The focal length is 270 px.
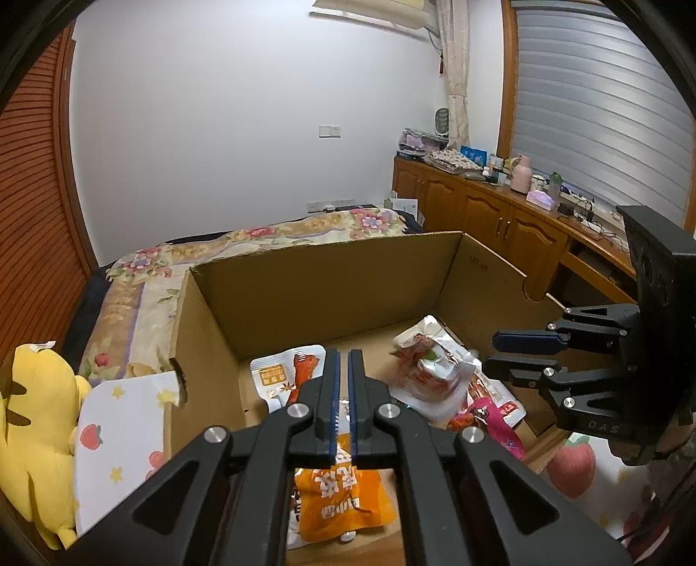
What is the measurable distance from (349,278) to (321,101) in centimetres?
185.1

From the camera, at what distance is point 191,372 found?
0.468 feet

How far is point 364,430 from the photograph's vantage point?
0.07 meters

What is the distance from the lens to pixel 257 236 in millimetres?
1134

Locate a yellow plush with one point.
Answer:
(35, 414)

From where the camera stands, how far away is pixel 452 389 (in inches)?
7.86

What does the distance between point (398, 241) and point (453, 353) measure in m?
0.14

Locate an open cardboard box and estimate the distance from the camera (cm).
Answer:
[326, 296], 27.4 cm

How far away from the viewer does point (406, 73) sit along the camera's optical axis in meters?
1.59

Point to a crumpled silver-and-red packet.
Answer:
(429, 370)

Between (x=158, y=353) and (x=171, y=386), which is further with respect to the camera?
(x=158, y=353)

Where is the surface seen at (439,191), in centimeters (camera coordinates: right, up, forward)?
(64.8, 67.6, 168.1)

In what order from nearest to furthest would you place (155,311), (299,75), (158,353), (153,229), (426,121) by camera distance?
(158,353) < (155,311) < (299,75) < (153,229) < (426,121)

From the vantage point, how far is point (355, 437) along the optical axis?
7.2cm

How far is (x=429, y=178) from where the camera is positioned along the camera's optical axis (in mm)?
1732

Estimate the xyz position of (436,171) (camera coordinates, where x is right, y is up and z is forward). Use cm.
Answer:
(62.7, 81.0, 163.7)

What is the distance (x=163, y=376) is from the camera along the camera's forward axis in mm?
241

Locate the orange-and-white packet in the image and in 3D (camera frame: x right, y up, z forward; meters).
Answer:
(344, 500), at (-0.001, -0.146, 0.142)

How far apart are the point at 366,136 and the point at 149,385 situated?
211.6 centimetres

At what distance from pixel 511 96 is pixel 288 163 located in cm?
170.5

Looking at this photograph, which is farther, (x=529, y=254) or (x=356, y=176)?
(x=356, y=176)
